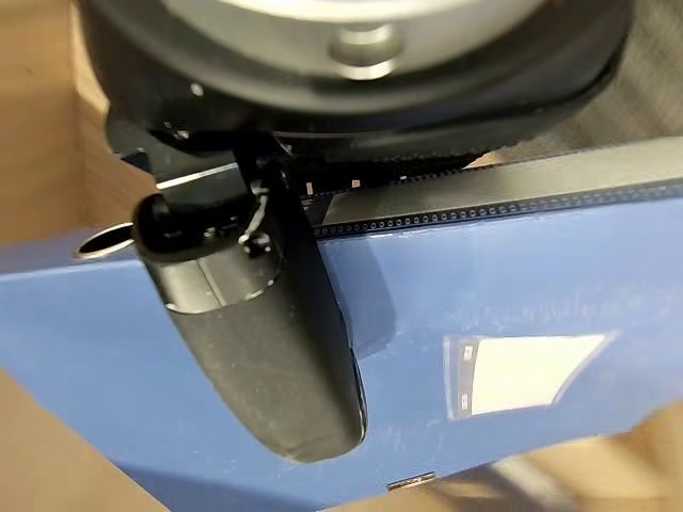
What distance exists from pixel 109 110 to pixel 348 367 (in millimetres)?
70

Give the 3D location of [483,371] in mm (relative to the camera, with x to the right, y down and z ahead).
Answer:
(56, 41, 126)

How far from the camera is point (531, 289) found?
0.319 ft

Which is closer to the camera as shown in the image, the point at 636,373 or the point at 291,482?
the point at 636,373

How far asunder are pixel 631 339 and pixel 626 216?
2.46 inches

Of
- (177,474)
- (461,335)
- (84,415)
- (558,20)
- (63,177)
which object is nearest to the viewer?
(558,20)

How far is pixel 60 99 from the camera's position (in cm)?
29.8

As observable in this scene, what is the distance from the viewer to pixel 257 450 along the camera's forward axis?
15.6 centimetres

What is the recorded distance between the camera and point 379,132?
52mm

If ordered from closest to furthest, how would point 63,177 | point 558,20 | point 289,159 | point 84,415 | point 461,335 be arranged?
point 558,20, point 289,159, point 461,335, point 84,415, point 63,177

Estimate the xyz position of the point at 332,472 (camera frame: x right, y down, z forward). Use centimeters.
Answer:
(-0.4, 11.2, 17.6)

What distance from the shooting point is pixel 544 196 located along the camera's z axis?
0.085 m

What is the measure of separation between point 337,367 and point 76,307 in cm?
9.0

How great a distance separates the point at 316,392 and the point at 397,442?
11.4 cm

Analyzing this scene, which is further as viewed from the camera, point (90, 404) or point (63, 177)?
point (63, 177)

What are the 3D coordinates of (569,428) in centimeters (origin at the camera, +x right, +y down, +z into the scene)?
(12.1, 8.5, 17.0)

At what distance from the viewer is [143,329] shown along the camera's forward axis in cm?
10.4

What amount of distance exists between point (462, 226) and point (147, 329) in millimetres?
100

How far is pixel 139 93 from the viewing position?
0.156 ft

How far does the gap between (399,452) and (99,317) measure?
15.0 centimetres

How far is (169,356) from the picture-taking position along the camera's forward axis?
112mm

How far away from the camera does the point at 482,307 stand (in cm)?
10.1

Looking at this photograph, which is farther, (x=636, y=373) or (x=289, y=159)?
(x=636, y=373)
